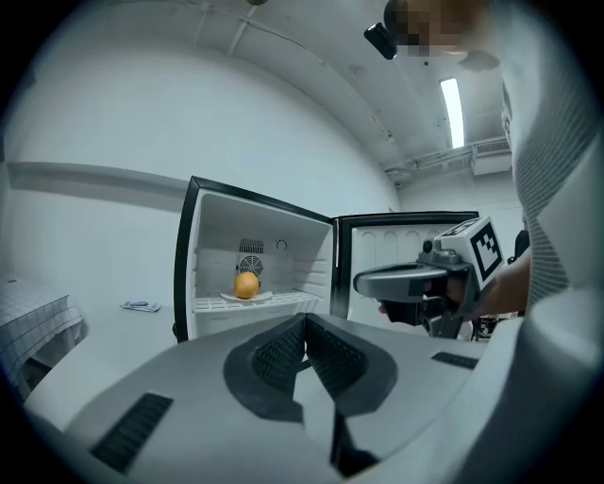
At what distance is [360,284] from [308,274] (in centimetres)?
36.2

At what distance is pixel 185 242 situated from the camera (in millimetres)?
215

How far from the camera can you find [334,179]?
4.897 ft

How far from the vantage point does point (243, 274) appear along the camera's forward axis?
349mm

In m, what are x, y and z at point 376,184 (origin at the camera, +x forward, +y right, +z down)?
(2.198, 1.262, -0.994)

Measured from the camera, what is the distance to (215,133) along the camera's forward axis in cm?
76.3

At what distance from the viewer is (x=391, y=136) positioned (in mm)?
1643

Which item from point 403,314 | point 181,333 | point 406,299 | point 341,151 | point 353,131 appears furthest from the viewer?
point 353,131

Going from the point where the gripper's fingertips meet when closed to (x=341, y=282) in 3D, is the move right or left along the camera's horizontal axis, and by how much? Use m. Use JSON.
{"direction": "right", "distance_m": 0.105}

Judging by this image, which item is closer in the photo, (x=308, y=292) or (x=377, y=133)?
(x=308, y=292)

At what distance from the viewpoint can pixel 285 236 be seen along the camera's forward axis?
22.89 inches

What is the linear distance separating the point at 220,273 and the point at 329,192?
4.279 ft

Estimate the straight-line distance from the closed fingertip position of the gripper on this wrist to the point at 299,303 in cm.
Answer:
43.5

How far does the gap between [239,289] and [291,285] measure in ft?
0.944

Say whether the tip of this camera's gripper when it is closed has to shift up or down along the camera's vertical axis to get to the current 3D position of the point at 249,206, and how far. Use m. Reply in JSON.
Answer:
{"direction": "up", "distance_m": 0.134}

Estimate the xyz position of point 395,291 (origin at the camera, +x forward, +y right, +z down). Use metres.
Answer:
(0.134, 0.101, 0.053)

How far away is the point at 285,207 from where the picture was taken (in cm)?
34.7

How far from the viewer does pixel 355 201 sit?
67.49 inches

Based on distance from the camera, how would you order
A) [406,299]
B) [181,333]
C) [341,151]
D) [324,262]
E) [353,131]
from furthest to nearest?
[353,131]
[341,151]
[324,262]
[181,333]
[406,299]

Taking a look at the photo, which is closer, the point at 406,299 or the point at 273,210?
the point at 406,299

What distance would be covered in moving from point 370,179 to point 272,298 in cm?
239.1

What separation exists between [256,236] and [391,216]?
17.67 inches

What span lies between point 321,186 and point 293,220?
1.092 meters

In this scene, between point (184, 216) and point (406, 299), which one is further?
point (184, 216)

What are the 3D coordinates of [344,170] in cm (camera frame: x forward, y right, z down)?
(164.2, 53.0, -90.4)

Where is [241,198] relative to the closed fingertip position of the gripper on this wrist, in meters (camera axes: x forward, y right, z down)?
(0.168, -0.137, -0.145)

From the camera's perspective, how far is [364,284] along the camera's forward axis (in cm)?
15.4
